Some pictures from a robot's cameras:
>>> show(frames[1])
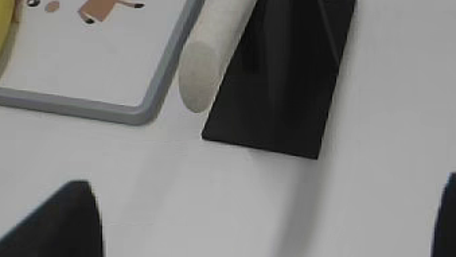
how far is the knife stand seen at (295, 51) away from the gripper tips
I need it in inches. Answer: 12
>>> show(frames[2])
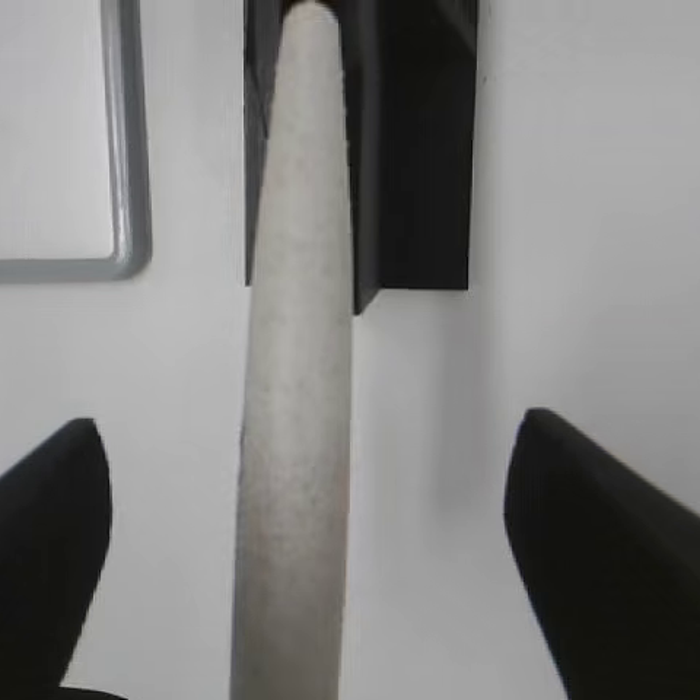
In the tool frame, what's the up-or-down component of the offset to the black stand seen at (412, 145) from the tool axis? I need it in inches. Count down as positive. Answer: -1
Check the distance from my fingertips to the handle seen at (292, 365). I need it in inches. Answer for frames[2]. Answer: 1
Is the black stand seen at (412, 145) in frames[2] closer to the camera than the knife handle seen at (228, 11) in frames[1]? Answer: yep
